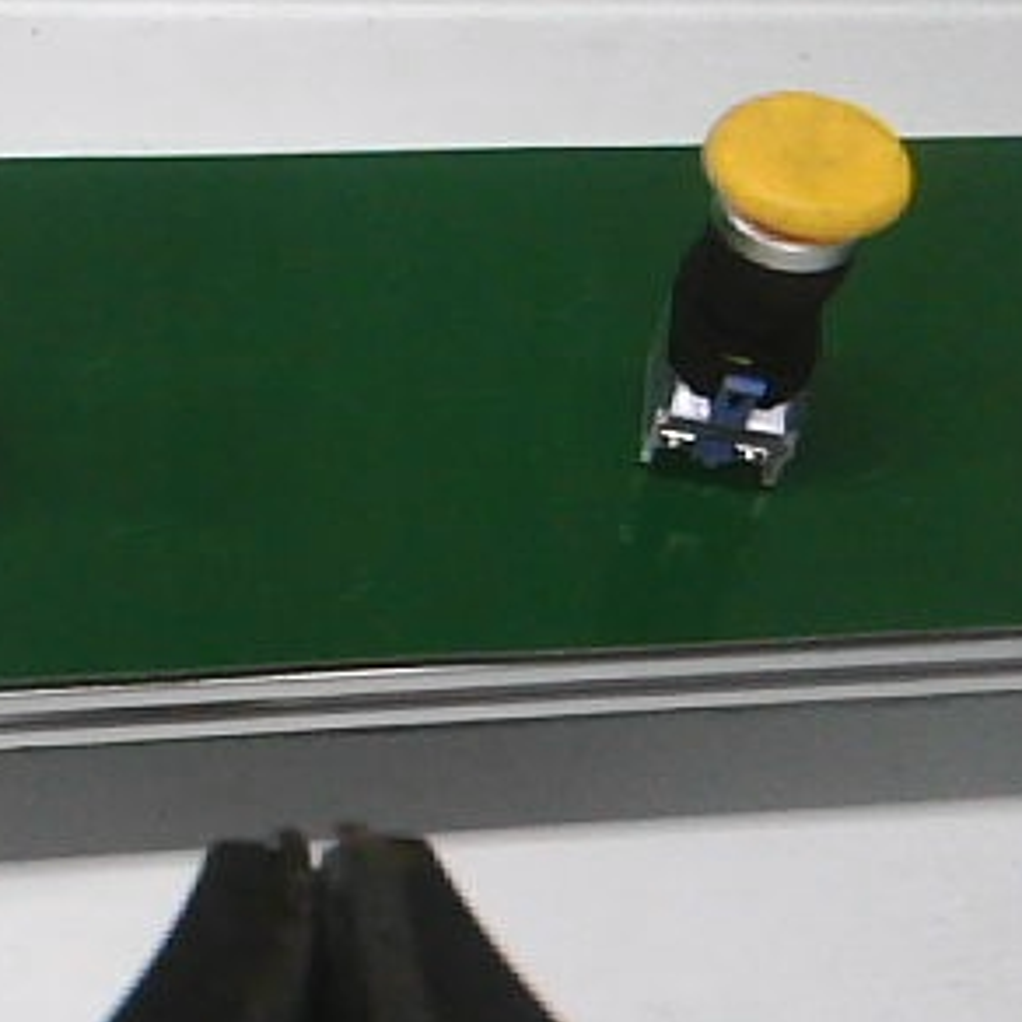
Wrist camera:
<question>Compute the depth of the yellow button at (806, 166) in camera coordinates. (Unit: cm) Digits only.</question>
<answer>31.3</answer>
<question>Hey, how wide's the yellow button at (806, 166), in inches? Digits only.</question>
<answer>1.4</answer>
